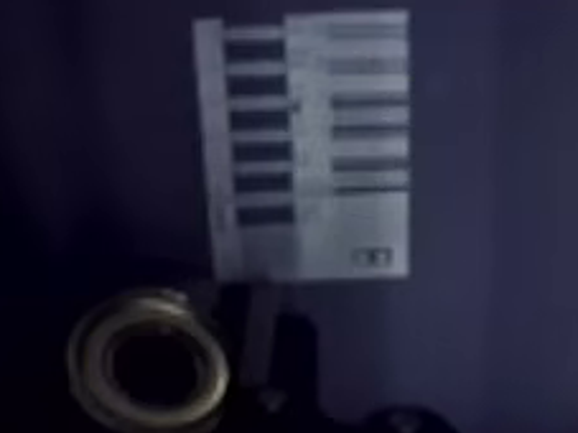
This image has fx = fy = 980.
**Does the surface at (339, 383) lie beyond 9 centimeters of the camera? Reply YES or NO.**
YES

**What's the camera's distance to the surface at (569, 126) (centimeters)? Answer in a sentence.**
The camera is separated from the surface at (569, 126) by 16.6 centimeters.

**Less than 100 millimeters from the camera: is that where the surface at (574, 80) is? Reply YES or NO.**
NO

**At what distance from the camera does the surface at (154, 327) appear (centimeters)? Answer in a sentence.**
The surface at (154, 327) lies at roughly 17.8 centimeters from the camera.

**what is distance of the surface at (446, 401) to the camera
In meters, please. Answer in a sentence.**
Along the camera's viewing axis, the surface at (446, 401) is 0.192 meters out.

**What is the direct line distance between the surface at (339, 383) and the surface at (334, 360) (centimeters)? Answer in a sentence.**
The 3D distance between the surface at (339, 383) and the surface at (334, 360) comes to 0.5 centimeters.

